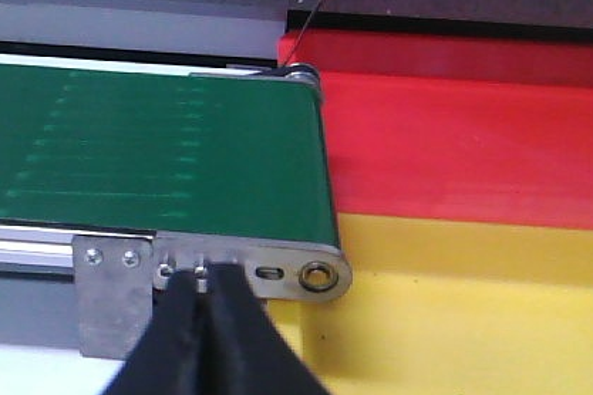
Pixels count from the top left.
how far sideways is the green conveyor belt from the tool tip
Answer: 0.5 centimetres right.
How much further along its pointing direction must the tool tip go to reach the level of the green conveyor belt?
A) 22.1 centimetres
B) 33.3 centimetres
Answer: A)
